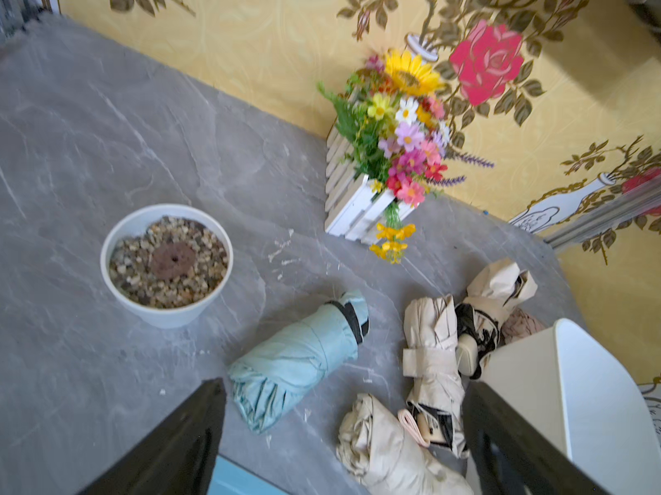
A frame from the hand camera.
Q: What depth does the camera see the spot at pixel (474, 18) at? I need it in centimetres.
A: 38.7 cm.
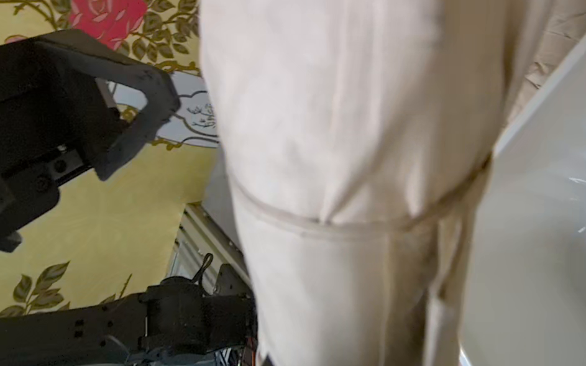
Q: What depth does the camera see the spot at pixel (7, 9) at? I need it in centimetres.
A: 62.4 cm.
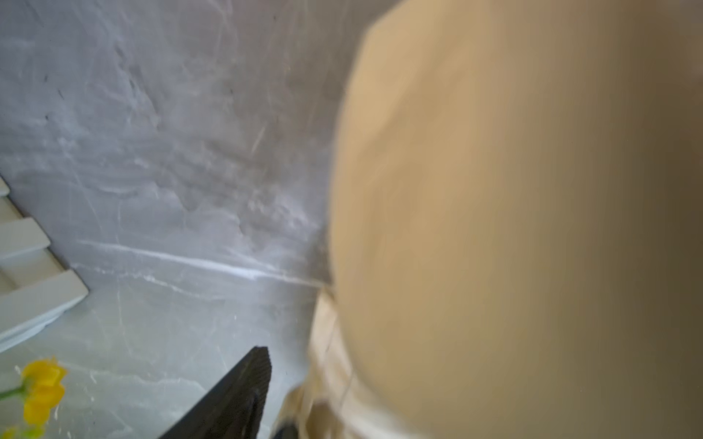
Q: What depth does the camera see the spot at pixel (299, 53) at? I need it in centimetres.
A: 10.2 cm.
